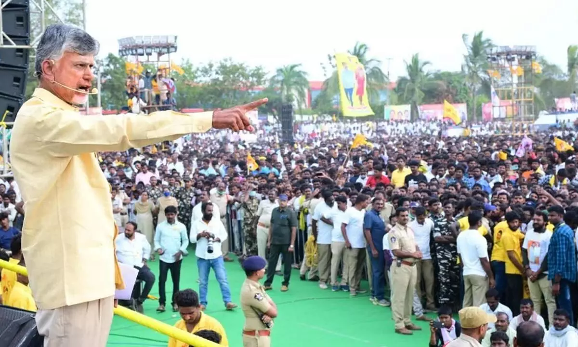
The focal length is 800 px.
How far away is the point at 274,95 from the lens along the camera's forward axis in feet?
193

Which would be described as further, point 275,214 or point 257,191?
point 257,191

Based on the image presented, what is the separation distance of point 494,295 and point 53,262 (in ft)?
21.3

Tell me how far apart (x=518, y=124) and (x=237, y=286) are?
30569mm

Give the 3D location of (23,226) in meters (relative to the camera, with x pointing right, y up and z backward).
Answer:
(-0.70, -0.14, -2.10)

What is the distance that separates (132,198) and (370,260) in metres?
6.26

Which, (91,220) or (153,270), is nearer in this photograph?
(91,220)

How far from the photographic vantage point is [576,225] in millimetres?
8375

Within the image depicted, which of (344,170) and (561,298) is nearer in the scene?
(561,298)

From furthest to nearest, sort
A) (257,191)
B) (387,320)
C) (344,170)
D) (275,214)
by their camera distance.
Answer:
(344,170), (257,191), (275,214), (387,320)

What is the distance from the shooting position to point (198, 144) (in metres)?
36.4

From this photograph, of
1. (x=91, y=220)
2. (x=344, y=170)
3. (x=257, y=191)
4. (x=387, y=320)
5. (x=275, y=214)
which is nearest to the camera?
(x=91, y=220)

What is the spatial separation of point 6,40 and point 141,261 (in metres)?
3.29

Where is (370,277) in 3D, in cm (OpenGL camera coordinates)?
(114, -145, -1115)

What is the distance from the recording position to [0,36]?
8789 mm

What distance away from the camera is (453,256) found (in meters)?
9.90

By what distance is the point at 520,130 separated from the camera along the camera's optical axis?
120 feet

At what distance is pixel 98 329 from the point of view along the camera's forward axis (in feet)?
7.20

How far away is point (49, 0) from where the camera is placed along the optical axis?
39594 mm

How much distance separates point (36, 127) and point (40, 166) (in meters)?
0.11

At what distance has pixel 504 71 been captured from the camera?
4141 centimetres

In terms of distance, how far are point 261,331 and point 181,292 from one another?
1.00m

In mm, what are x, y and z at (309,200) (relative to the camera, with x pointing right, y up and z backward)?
(334, -426, -12672)
